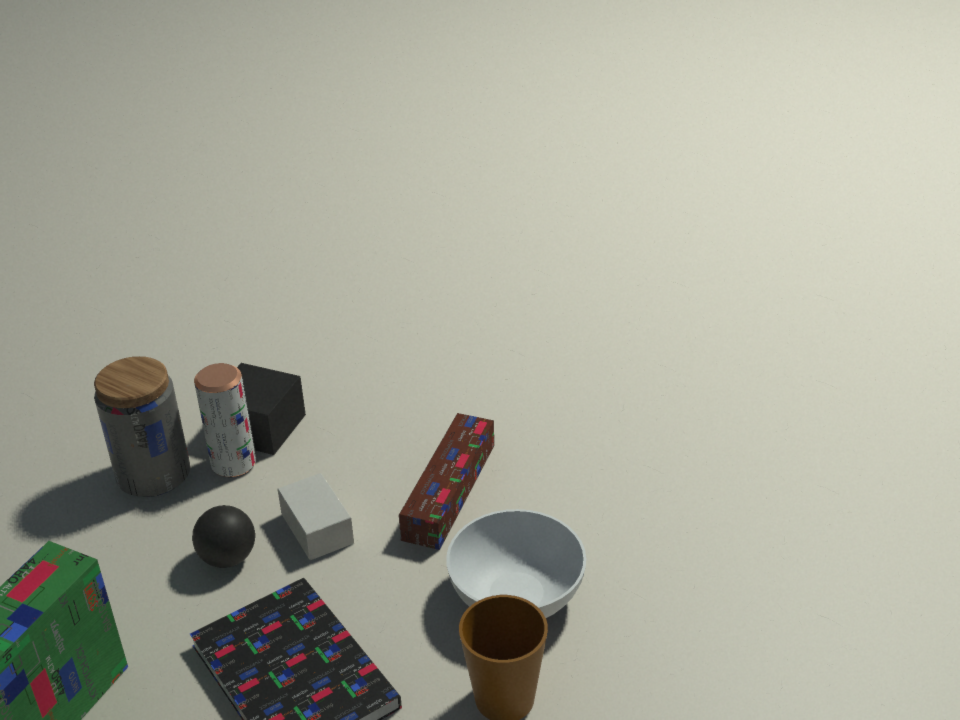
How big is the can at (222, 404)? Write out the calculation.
Actual size ≈ 13.8 cm
Edge pixels: (215, 364), (237, 475)
Apparent size = √((237 − 215)² + (475 − 364)²) = 113 px
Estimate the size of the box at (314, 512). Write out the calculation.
Actual size ≈ 9.1 cm
Edge pixels: (296, 482), (336, 549)
Apparent size = √((336 − 296)² + (549 − 482)²) = 78 px
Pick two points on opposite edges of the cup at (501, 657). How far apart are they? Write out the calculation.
Actual size ≈ 7.0 cm
Edge pixels: (465, 657), (542, 657)
Apparent size = 542 − 465 = 77 px
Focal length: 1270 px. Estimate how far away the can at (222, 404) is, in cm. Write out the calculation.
Distance from the camera = focal length × actual size ÷ apparent size = 1270 × 13.8 ÷ 113 = 155.1 cm
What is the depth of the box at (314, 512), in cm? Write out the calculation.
Distance from the camera = focal length × actual size ÷ apparent size = 1270 × 9.1 ÷ 78 = 148.2 cm
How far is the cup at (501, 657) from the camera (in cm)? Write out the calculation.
Distance from the camera = focal length × actual size ÷ apparent size = 1270 × 7.0 ÷ 77 = 115.5 cm
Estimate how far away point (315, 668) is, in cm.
123.7
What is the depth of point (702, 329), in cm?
170.9
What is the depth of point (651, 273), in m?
1.824
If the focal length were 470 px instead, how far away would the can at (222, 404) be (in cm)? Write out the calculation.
Distance from the camera = focal length × actual size ÷ apparent size = 470 × 13.8 ÷ 113 = 57.4 cm
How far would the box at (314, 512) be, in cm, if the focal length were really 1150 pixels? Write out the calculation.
Distance from the camera = focal length × actual size ÷ apparent size = 1150 × 9.1 ÷ 78 = 134.2 cm
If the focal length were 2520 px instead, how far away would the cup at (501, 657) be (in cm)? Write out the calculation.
Distance from the camera = focal length × actual size ÷ apparent size = 2520 × 7.0 ÷ 77 = 229.1 cm
